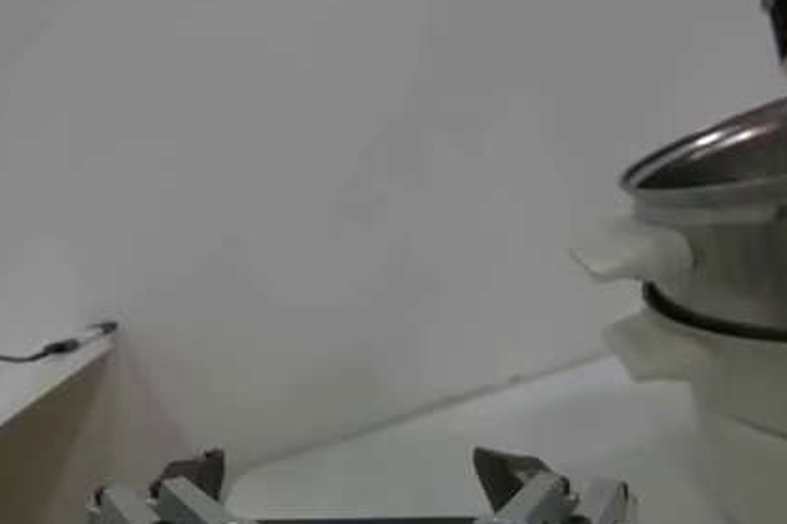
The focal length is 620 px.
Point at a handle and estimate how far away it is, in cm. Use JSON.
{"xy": [638, 250], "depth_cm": 31.8}
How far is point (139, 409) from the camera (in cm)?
75.4
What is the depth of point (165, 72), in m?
0.655
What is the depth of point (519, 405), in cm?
63.5
